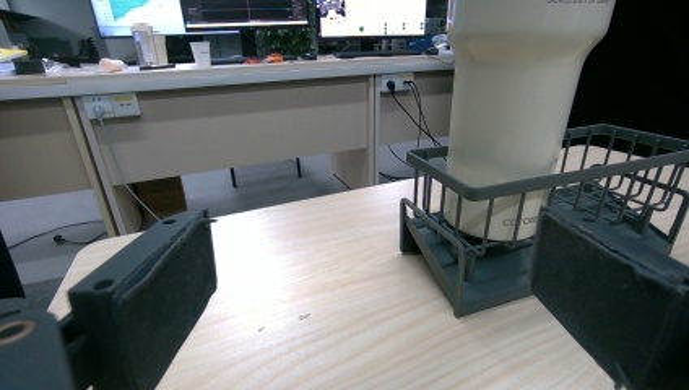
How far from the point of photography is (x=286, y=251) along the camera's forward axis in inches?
14.13

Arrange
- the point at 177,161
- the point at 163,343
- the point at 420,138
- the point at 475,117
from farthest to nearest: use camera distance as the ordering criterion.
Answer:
1. the point at 420,138
2. the point at 177,161
3. the point at 475,117
4. the point at 163,343

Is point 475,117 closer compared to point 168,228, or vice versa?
point 168,228

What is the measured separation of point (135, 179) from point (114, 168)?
86 millimetres

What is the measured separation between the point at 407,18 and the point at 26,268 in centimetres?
219.4

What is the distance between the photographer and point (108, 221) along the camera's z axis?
1466 mm

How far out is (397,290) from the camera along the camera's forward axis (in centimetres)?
29.8

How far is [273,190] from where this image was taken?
216.4 cm

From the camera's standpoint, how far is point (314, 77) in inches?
58.43

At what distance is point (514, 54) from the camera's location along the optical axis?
211 millimetres

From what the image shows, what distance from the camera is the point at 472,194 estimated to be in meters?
0.226

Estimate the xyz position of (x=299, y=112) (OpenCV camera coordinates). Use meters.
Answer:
(-0.196, -0.362, 1.554)

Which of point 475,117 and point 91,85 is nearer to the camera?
point 475,117

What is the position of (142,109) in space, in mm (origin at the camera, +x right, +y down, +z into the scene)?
(-772, -326, 1338)

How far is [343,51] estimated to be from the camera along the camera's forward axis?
6.360 feet

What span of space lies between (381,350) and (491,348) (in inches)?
2.95

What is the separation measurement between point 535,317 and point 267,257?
23.8 centimetres

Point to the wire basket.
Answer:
(520, 220)
